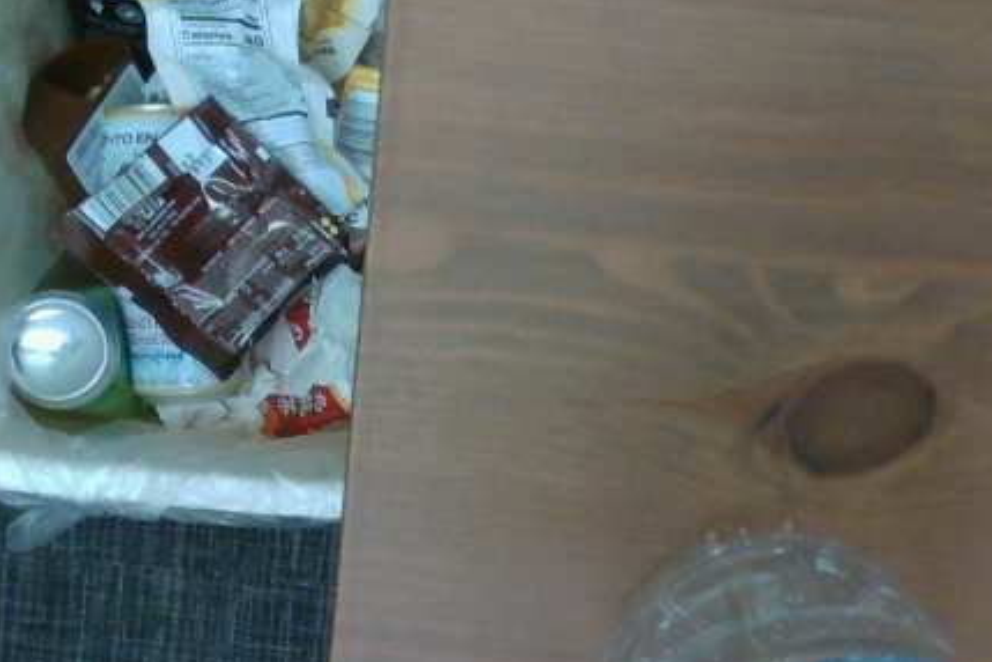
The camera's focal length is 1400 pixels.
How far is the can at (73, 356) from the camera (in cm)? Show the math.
True size: about 5.6 cm
Opposite edges: (68, 293), (78, 413)
Apparent size = sqrt((78 - 68)^2 + (413 - 293)^2) = 120 px
Depth = focal length * true size / apparent size = 1400 * 5.6 / 120 = 65.3 cm
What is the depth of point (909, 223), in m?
0.261
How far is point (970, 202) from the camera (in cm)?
26.1
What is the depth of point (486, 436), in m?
0.264
